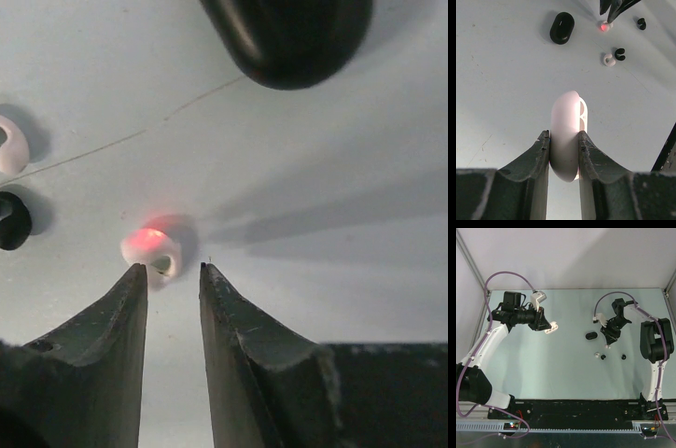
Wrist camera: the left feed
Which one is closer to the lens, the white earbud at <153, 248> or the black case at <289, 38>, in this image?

The black case

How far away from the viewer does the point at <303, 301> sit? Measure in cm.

16.5 centimeters

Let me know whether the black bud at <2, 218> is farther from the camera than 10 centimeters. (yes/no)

Yes

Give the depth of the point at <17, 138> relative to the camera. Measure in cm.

14.8 centimeters

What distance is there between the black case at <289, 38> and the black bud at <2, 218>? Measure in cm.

13.1 centimeters

